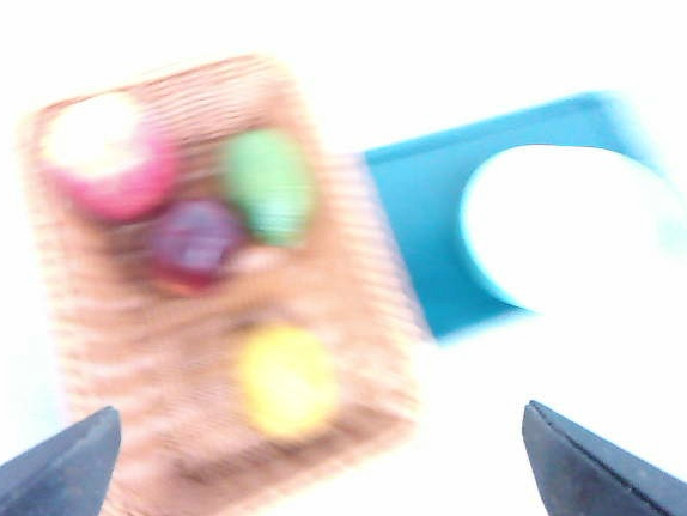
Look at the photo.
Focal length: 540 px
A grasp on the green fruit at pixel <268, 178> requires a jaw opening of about 0.059 meters.
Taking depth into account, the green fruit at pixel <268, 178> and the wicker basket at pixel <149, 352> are 0.139 meters apart.
